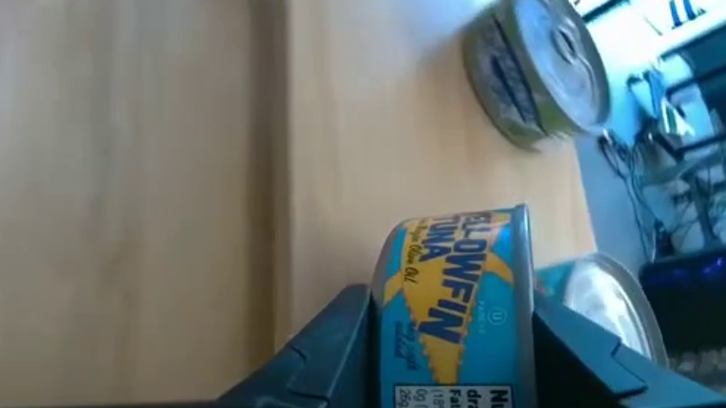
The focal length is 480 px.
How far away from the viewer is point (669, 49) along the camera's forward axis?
326.5 centimetres

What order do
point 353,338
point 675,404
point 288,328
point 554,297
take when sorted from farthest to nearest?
point 554,297 → point 288,328 → point 353,338 → point 675,404

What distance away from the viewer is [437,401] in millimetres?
81

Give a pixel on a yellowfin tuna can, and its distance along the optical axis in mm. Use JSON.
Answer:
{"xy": [451, 328], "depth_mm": 84}

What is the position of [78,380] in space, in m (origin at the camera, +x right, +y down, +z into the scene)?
(-0.080, 0.050, 0.139)

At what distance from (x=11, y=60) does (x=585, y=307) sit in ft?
0.685

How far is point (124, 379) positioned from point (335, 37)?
0.444ft

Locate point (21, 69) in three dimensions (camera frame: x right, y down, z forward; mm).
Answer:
(-105, -41, 157)

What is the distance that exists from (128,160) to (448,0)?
0.167 m

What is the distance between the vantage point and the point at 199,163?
18.2cm

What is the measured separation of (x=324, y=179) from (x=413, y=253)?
6.9 centimetres

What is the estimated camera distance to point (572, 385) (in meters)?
0.069

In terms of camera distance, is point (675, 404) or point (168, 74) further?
point (168, 74)

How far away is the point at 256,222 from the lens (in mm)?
189

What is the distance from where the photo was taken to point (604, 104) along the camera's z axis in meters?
0.247

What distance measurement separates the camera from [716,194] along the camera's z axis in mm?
2667

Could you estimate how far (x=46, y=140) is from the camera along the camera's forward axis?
0.154m

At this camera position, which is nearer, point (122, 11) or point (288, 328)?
point (288, 328)
